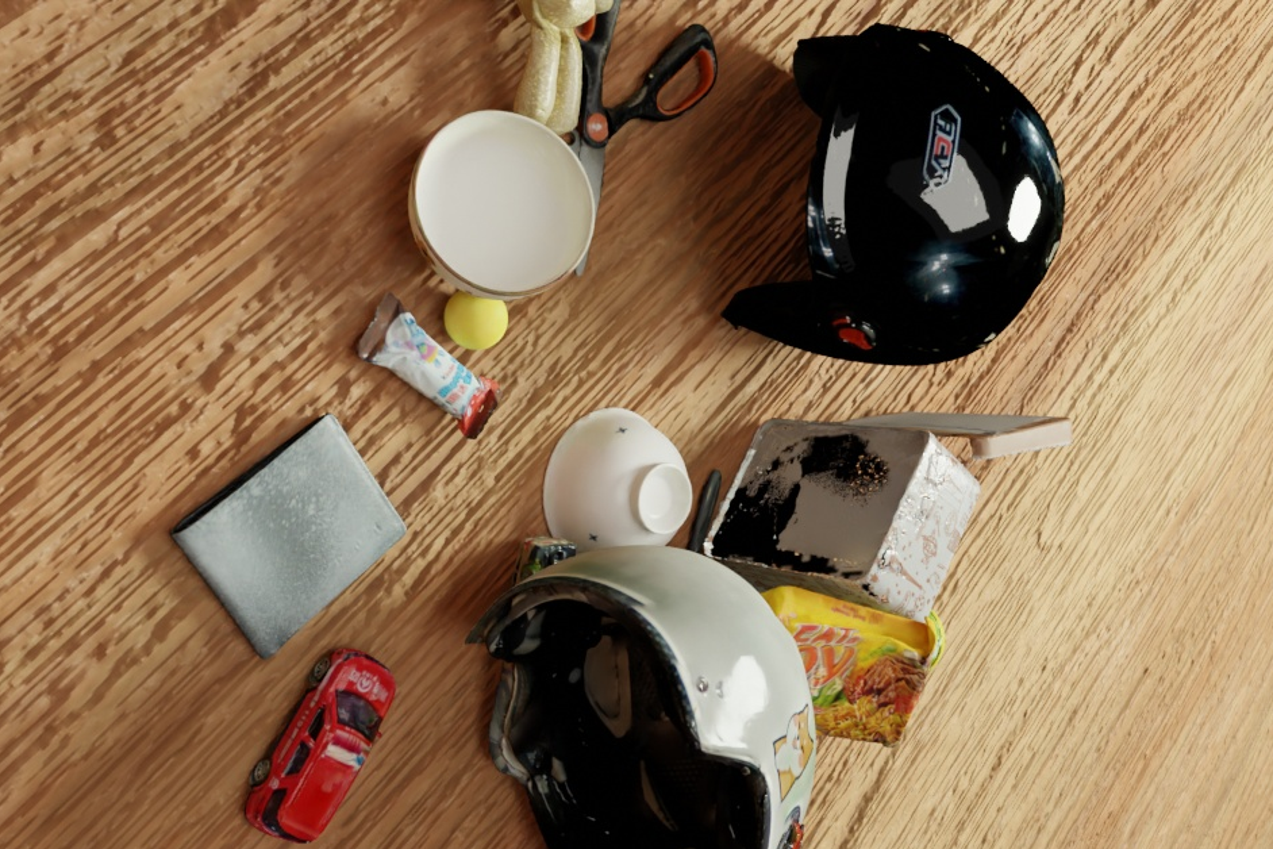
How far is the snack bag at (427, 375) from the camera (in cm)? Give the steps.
Edge pixels: (369, 322), (491, 413)
Real size ~ 9.5 cm
Size in the image = sqrt((491 - 369)**2 + (413 - 322)**2) = 152 px
Focal length ~ 1240 px
Depth = focal length * real size / size in the image = 1240 * 9.5 / 152 = 77.5 cm
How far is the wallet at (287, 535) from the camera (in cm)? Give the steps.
Edge pixels: (216, 596), (374, 476)
Real size ~ 11.8 cm
Size in the image = sqrt((374 - 216)**2 + (596 - 476)**2) = 198 px
Depth = focal length * real size / size in the image = 1240 * 11.8 / 198 = 73.9 cm
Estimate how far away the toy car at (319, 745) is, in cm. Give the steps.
Edge pixels: (375, 658), (269, 834)
Real size ~ 12.4 cm
Size in the image = sqrt((375 - 269)**2 + (834 - 658)**2) = 205 px
Depth = focal length * real size / size in the image = 1240 * 12.4 / 205 = 75.0 cm
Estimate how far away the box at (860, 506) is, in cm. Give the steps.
Edge pixels: (694, 547), (1070, 427)
Real size ~ 30.6 cm
Size in the image = sqrt((1070 - 694)**2 + (547 - 427)**2) = 395 px
Depth = focal length * real size / size in the image = 1240 * 30.6 / 395 = 96.1 cm
